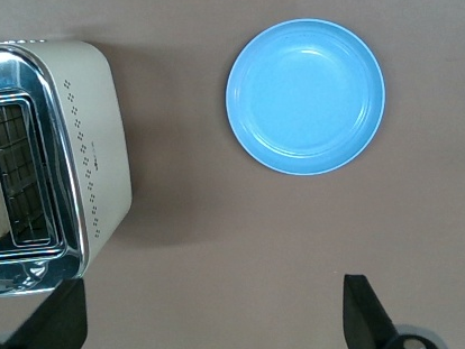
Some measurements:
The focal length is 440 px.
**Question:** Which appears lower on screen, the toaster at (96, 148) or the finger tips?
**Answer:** The finger tips.

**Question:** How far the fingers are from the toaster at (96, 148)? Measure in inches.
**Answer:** 13.4 inches.

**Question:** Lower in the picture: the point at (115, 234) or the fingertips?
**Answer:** The fingertips.

